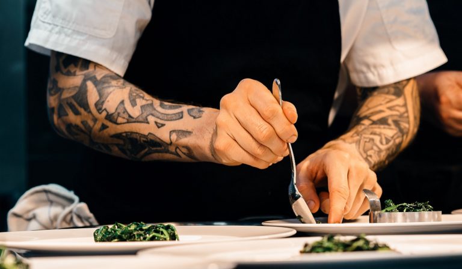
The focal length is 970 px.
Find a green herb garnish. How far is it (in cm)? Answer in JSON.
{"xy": [342, 245], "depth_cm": 96.1}
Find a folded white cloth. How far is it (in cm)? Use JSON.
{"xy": [49, 210], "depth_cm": 157.6}
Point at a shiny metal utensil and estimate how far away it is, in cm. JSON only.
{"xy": [293, 189], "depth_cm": 130.7}
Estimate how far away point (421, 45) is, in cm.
186.6
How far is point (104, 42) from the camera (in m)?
1.622
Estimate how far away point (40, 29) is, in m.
1.620
